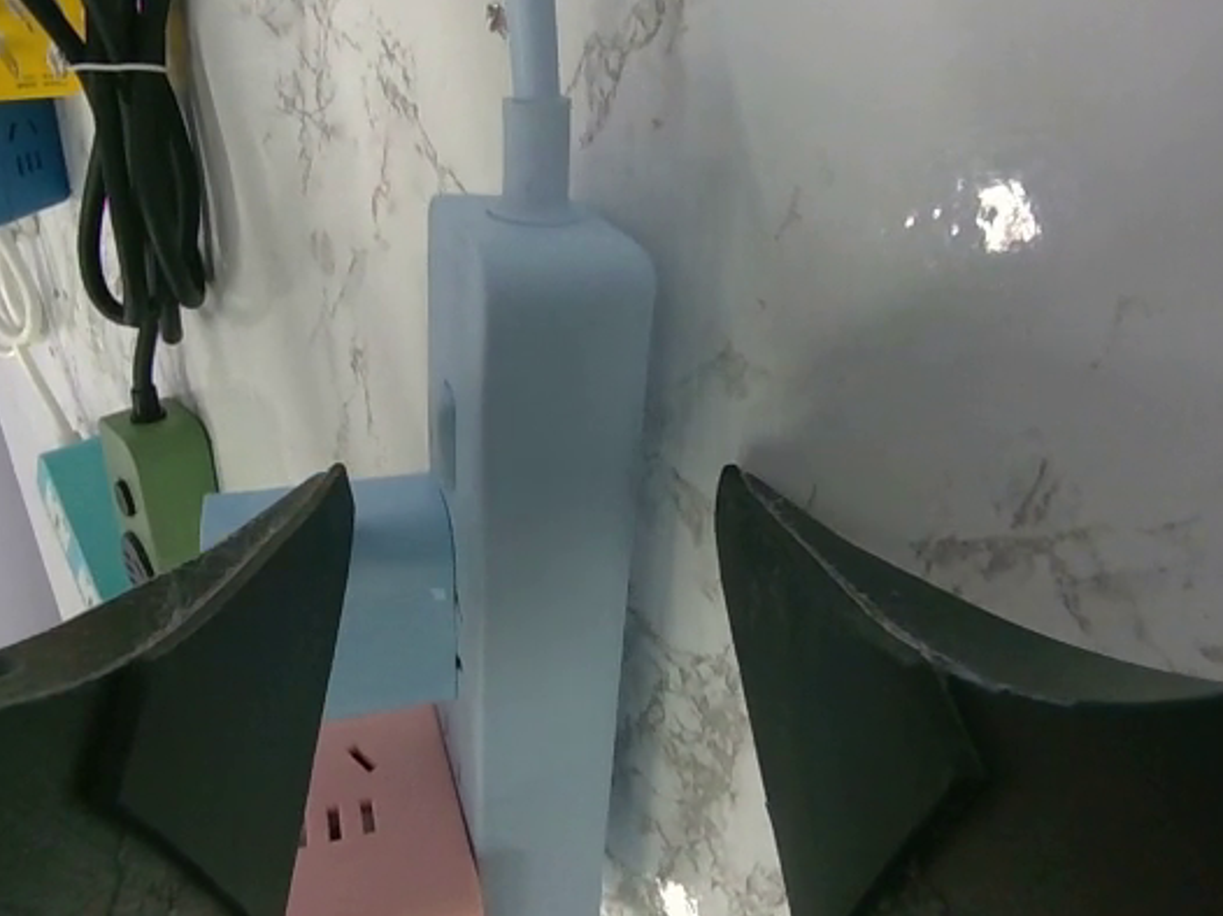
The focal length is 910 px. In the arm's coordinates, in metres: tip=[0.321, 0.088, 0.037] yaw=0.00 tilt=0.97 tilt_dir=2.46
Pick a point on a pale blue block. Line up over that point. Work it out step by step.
Pale blue block: at (396, 642)
Going straight down, the gripper lands at: (532, 494)
Gap right in the image: about -0.009 m
Gap up in the image: about -0.023 m
Image right, in the arm's axes = (cos(yaw), sin(yaw)) = (cos(0.00), sin(0.00)) = (1.000, 0.000)
Image up, in the arm's axes = (-sin(yaw), cos(yaw)) = (0.000, 1.000)
Move = gap right * image right + gap up * image up = -0.009 * (1.000, 0.000) + (-0.023) * (0.000, 1.000) = (-0.009, -0.023) m
Target = tip + move = (0.321, 0.088) + (-0.009, -0.023) = (0.312, 0.065) m
Distance to move = sqrt((-0.009)^2 + (-0.023)^2) = 0.025 m
Already lined up (within 0.02 m)? 0.025 >= 0.02, so no
